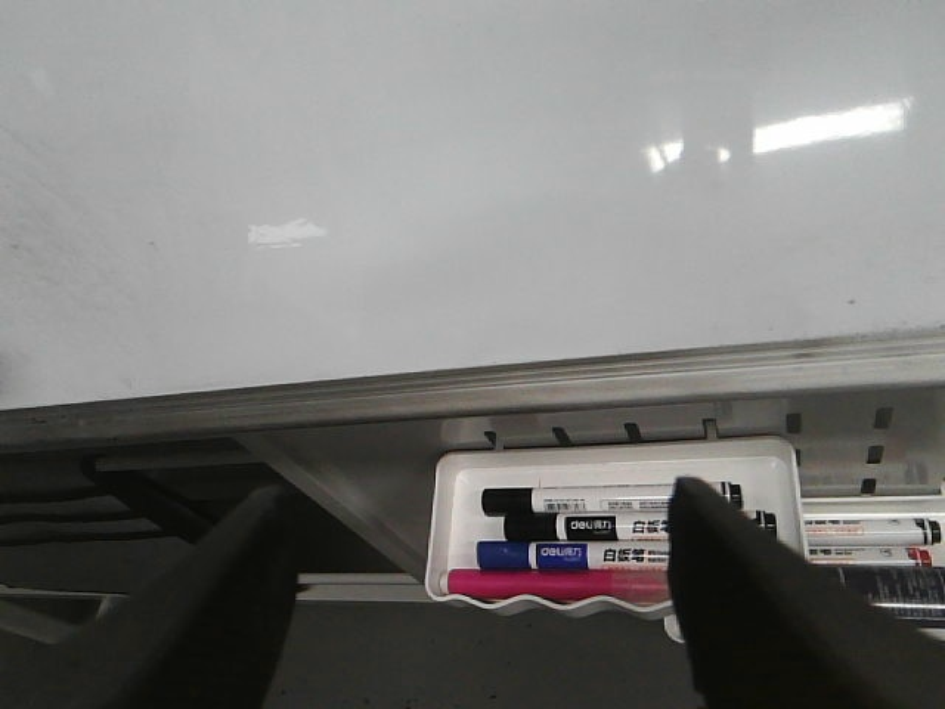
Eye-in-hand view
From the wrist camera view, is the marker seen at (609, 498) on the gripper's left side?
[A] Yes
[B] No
B
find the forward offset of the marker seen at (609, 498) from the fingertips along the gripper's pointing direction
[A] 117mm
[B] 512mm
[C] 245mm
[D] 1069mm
C
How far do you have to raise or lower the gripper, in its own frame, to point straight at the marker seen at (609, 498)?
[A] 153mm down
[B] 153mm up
A
